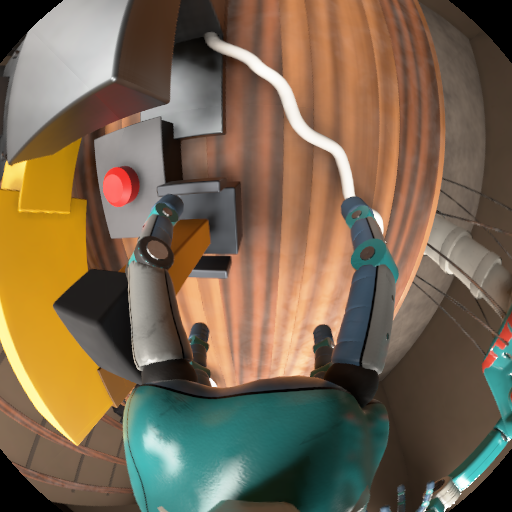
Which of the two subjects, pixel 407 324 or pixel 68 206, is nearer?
pixel 68 206

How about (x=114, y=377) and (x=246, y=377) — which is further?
(x=246, y=377)

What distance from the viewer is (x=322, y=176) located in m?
0.201

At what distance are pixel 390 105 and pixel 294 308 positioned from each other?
33.2 cm

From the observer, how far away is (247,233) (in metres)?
0.239

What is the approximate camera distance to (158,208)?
0.257ft

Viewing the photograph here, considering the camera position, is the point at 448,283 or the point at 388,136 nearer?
the point at 388,136

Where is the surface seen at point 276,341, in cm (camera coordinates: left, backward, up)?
(-3.9, -34.4, -16.4)

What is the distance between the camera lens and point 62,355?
114 millimetres

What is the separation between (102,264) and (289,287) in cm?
33.1

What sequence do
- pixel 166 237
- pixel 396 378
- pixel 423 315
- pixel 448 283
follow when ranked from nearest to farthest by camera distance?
pixel 166 237 < pixel 448 283 < pixel 423 315 < pixel 396 378

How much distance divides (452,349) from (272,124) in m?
2.316

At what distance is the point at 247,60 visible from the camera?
117 mm

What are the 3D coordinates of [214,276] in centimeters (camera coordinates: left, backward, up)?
(3.9, -17.8, -1.9)

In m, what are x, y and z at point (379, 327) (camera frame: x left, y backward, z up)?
(-0.032, -0.041, -0.019)

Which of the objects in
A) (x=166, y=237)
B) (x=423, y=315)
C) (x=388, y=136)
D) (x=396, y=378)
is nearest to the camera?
(x=166, y=237)

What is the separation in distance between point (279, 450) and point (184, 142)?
250 mm

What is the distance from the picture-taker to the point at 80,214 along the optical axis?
0.159m

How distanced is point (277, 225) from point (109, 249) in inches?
10.78

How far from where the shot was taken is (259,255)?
25.4 cm

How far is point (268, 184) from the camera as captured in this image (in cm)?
20.9

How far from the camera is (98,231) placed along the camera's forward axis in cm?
24.3

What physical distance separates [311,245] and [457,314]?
2087 millimetres
